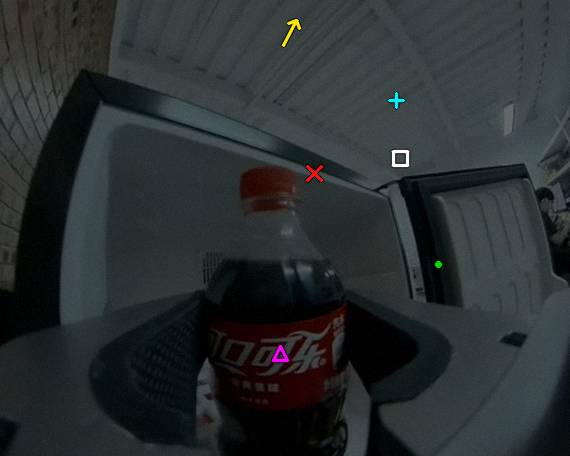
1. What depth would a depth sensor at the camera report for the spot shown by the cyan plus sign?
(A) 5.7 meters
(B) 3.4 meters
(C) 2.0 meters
(C)
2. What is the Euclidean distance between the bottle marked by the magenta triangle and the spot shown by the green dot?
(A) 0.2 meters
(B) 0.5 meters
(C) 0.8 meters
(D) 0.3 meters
(D)
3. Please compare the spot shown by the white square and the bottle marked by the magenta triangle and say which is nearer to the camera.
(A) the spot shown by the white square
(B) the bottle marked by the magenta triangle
(B)
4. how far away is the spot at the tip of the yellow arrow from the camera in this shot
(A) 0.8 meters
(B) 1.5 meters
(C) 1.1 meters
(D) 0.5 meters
(C)
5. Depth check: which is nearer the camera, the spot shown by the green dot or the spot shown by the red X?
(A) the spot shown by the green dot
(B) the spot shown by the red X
(B)
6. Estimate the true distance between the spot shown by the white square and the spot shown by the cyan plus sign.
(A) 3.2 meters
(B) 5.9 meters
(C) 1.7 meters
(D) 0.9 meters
(C)
